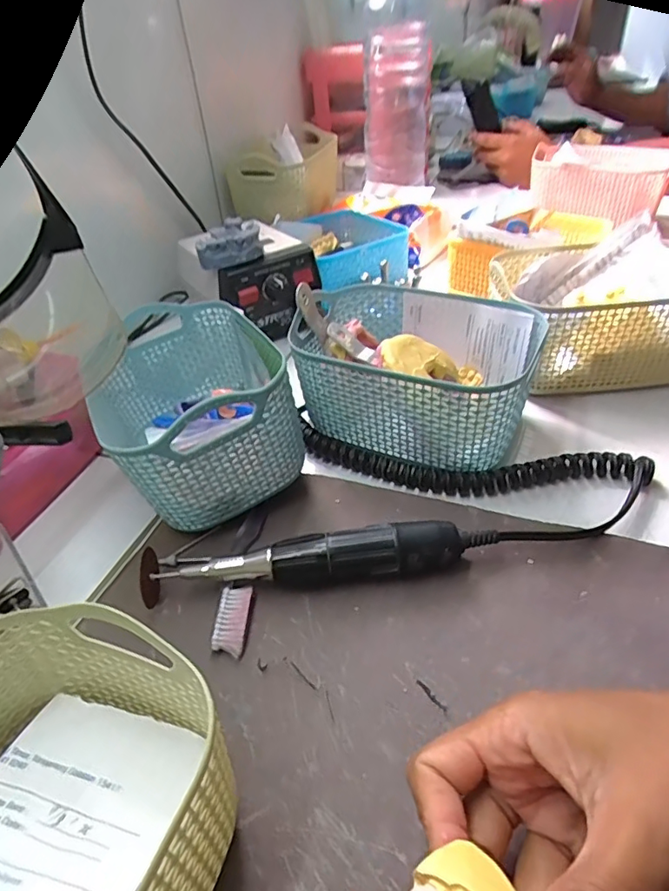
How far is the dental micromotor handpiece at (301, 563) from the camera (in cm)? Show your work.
Endpoints: (139, 580), (463, 545)
Physical size ≈ 18.5 cm
Apparent size = √((463 − 139)² + (580 − 545)²) = 326 px
Focal length ≈ 530 px
Depth = focal length × physical size / apparent size = 530 × 18.5 / 326 = 30.1 cm
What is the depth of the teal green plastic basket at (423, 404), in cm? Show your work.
Endpoints: (289, 345), (543, 345)
Physical size ≈ 18.9 cm
Apparent size = 543 − 289 = 254 px
Depth = focal length × physical size / apparent size = 530 × 18.9 / 254 = 39.4 cm
